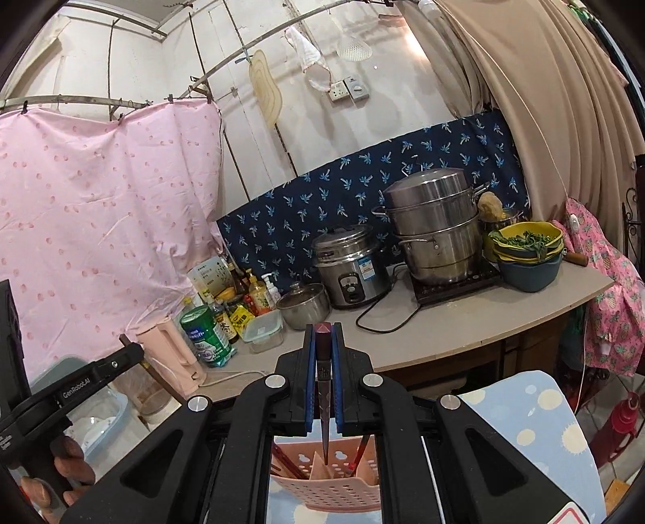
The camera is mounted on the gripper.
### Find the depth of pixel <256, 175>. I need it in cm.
116.8

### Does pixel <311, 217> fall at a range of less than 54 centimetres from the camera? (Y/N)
N.

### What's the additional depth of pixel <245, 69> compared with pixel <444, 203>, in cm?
37.0

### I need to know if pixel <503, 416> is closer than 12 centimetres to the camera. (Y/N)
N.

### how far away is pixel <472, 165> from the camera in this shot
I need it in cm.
83.2

